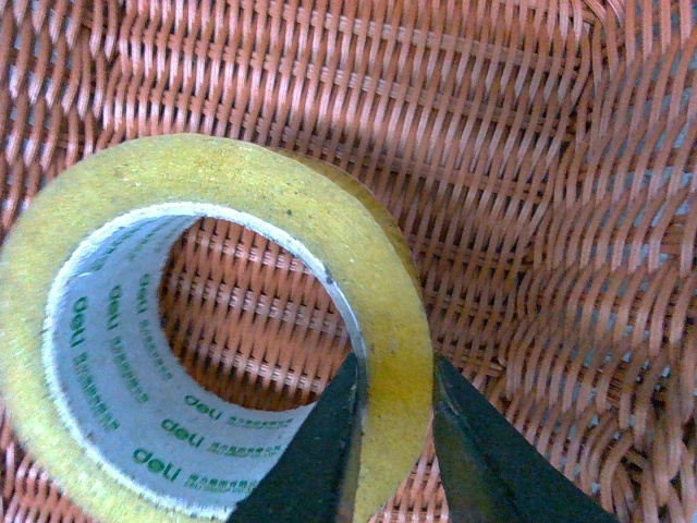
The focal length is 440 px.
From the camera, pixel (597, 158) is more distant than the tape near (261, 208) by 4 cm.
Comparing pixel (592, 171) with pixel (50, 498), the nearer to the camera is pixel (592, 171).
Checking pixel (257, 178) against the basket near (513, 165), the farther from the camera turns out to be the basket near (513, 165).
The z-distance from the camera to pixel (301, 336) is 16 cm.
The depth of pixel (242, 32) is 15 cm.
